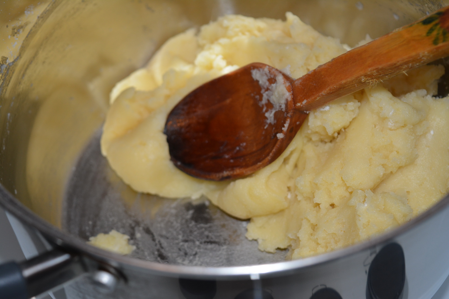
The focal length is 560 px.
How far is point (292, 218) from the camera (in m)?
0.253
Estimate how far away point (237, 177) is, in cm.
26.1
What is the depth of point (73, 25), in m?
0.285
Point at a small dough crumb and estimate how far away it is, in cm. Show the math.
Pixel: (112, 242)
Edge pixels: (89, 238), (135, 247)
Size in pixels = √((135 − 89)² + (247 − 238)²) = 47 px
Actual size ≈ 2.2 cm
Depth = focal length × actual size ÷ size in pixels = 560 × 2.2 ÷ 47 = 26.2 cm
